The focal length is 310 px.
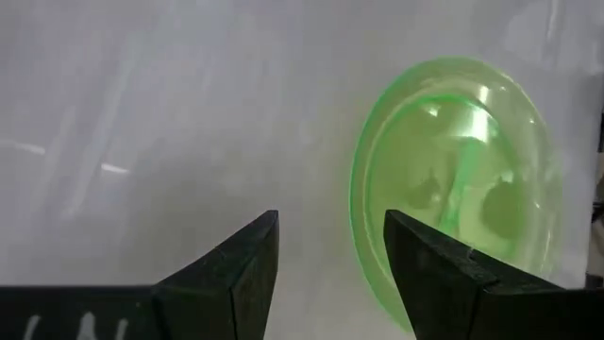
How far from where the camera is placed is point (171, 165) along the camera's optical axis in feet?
0.435

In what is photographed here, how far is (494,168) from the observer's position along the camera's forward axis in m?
0.219

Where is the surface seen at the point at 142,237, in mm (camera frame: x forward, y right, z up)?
(127, -67, -27)

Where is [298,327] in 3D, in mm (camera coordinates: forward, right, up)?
(155, -3, -78)

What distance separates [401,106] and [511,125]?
107 mm

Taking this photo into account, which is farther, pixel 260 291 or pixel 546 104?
pixel 546 104

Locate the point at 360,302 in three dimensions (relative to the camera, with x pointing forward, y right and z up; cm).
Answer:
(17.1, 3.2, -7.3)

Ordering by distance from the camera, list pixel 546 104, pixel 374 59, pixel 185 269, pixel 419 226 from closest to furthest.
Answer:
pixel 185 269 < pixel 419 226 < pixel 374 59 < pixel 546 104

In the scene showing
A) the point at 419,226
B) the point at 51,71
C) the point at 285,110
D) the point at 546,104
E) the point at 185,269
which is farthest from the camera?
the point at 546,104

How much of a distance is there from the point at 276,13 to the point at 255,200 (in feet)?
0.315

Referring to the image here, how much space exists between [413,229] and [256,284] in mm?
45

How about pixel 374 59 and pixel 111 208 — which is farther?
pixel 374 59

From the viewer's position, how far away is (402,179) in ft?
0.604

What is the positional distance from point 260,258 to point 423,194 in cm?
14.1

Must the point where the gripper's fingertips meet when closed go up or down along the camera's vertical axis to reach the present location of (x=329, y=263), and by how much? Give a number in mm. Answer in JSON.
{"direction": "down", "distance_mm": 29}

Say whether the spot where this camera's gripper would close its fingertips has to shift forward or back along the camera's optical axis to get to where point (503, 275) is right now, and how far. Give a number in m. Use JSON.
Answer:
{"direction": "back", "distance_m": 0.049}

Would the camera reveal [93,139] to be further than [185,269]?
Yes

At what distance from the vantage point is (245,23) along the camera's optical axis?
149 mm

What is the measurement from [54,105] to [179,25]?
60mm

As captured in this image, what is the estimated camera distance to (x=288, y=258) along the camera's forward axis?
15.4 centimetres

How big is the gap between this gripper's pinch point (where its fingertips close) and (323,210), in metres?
0.054

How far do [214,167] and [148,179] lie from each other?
2.8cm

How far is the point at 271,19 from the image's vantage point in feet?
0.508

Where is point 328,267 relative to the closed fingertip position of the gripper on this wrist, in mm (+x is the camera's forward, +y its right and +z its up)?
(54, 3, -31)

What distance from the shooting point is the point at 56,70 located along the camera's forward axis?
11.6cm

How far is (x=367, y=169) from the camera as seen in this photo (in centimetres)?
17.5

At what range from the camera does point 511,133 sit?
0.229m
